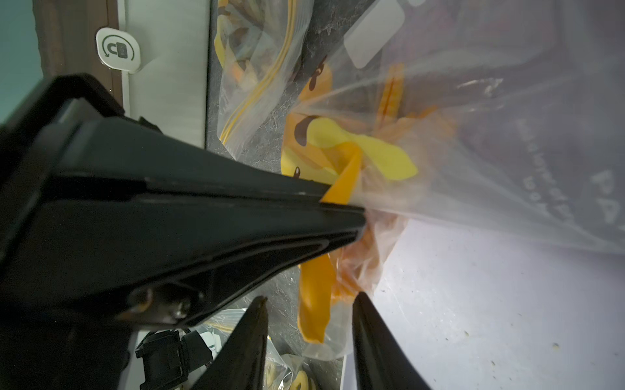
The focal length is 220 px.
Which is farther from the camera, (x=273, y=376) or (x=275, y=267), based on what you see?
(x=273, y=376)

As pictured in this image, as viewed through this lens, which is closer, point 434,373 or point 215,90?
point 434,373

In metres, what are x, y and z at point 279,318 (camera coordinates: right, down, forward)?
(-0.038, 0.163, 0.294)

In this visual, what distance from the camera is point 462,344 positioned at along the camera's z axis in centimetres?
13.5

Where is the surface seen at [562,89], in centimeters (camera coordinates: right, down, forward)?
(11.6, -4.2, 9.9)

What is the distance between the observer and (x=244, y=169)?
65 mm

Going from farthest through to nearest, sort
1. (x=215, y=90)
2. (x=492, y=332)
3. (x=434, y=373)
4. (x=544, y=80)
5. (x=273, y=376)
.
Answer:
1. (x=215, y=90)
2. (x=273, y=376)
3. (x=434, y=373)
4. (x=492, y=332)
5. (x=544, y=80)

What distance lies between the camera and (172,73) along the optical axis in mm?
385

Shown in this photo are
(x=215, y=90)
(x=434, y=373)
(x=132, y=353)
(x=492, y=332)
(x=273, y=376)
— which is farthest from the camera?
(x=215, y=90)

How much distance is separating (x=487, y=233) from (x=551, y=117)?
6.0 centimetres

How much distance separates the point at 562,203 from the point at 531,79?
0.186ft

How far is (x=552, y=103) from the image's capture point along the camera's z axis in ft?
0.33

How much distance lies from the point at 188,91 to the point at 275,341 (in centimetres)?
42.5

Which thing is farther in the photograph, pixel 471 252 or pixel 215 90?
pixel 215 90

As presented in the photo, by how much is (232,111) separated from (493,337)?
0.738 feet

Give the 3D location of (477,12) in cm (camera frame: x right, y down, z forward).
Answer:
(9.3, -8.9, 11.9)

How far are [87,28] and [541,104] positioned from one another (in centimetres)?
49.5

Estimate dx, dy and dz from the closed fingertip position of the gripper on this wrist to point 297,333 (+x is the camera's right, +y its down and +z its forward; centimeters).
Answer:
(-1.2, 11.3, 16.9)

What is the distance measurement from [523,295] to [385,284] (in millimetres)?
79

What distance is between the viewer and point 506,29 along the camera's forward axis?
111 millimetres

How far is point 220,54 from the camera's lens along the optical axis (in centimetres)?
22.2

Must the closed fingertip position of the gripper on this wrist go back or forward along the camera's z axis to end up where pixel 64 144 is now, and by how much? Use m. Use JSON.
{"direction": "back", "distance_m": 0.041}

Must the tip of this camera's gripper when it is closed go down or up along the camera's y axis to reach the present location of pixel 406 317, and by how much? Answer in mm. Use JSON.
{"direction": "down", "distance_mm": 37}

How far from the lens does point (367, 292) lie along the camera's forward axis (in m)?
0.10

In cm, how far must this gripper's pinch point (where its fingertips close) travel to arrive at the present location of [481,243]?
10.6

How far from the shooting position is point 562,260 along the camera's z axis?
0.10 meters

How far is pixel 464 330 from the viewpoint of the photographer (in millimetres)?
134
